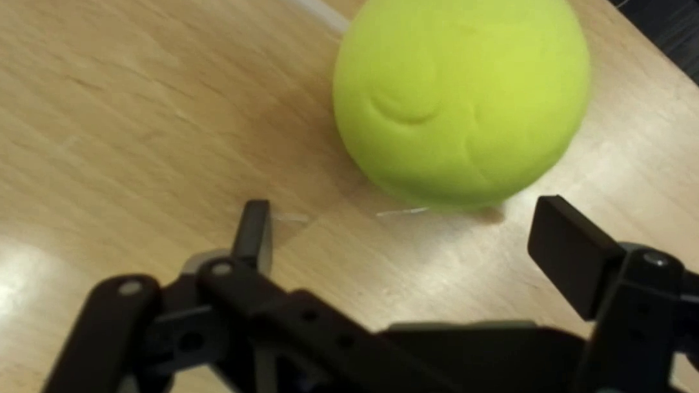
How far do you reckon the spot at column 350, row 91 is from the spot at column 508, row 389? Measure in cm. 7.3
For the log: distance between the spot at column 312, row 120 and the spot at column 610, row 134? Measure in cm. 10.3
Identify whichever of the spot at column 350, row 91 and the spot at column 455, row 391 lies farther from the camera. spot at column 350, row 91
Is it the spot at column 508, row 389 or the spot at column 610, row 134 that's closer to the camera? spot at column 508, row 389
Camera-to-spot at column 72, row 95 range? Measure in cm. 13.5
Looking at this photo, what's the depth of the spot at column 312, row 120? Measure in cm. 14.8
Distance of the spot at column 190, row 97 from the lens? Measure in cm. 14.0
